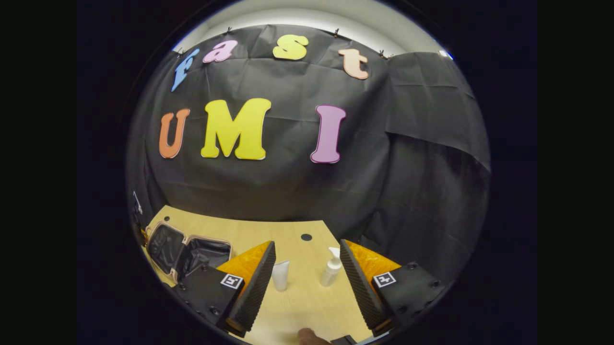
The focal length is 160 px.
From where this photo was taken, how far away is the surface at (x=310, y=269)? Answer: Relative to the camera, the surface at (x=310, y=269) sits at a depth of 462 mm.
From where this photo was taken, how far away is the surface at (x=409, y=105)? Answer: Relative to the camera, the surface at (x=409, y=105) sits at a depth of 652 mm.
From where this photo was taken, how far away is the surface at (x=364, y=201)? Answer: Relative to the camera, the surface at (x=364, y=201) sits at a depth of 874 mm.
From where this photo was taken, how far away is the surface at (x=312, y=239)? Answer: Relative to the camera, the surface at (x=312, y=239) sits at a depth of 647 mm.
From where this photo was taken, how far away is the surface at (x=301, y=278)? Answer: Relative to the camera, the surface at (x=301, y=278) sits at a depth of 407 mm.
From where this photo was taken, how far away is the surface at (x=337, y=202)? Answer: Relative to the camera, the surface at (x=337, y=202) sits at a depth of 831 mm.
